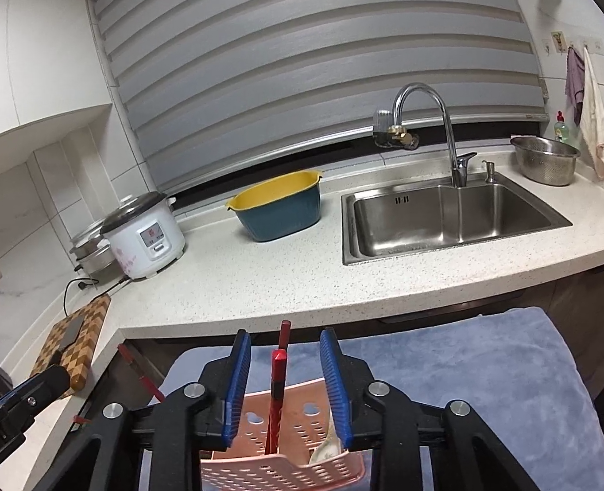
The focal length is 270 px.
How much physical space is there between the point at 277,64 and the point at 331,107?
240mm

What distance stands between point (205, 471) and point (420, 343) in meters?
0.338

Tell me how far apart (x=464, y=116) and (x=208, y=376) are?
106.6 centimetres

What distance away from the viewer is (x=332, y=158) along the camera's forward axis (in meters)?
0.978

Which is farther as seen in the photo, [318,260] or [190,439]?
[318,260]

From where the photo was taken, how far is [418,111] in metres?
0.814

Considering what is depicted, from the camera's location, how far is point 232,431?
0.217 ft

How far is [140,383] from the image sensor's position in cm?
58.5

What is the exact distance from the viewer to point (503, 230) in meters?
0.727

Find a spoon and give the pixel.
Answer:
[329,444]

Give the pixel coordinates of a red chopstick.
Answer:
(276,398)

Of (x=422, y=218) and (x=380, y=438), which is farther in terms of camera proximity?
(x=422, y=218)

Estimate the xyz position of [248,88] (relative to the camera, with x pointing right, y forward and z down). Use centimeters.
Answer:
(-17.6, 84.0, -55.4)

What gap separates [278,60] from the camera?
2.564ft

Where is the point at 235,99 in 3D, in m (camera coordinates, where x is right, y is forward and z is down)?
(-0.225, 0.861, -0.527)

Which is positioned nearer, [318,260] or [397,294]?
[397,294]

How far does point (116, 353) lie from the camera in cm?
53.7

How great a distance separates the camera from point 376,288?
447 millimetres

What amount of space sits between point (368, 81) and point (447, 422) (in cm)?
96.6
